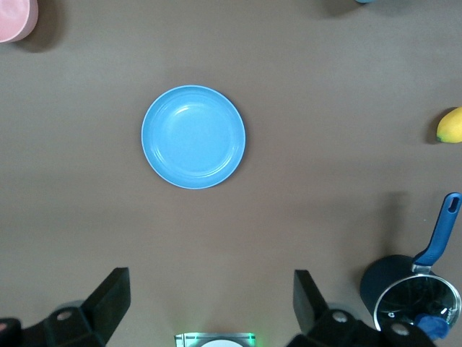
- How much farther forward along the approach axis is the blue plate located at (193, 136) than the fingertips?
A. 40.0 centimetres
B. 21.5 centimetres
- A.
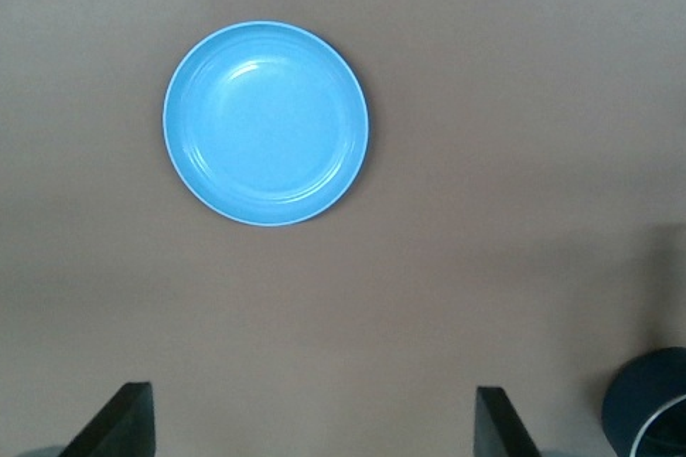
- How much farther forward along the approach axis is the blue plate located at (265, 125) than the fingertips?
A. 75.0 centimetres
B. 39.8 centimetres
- B.
